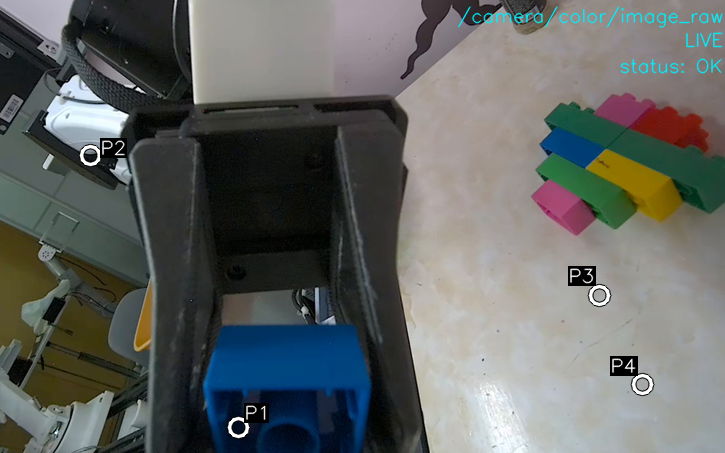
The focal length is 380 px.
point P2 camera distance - 339 millimeters
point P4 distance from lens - 283 millimeters
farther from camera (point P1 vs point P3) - Point P3
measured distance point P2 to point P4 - 480 millimeters
